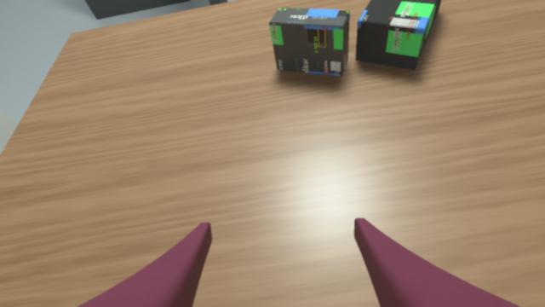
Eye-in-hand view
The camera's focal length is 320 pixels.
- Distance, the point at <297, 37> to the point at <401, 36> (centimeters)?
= 9
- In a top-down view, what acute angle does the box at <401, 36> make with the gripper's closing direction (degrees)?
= 61
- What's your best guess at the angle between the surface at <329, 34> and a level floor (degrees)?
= 90
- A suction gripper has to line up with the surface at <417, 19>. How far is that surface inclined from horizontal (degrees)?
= 0
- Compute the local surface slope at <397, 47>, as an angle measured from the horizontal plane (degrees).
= 90
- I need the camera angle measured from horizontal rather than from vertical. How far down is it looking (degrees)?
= 51
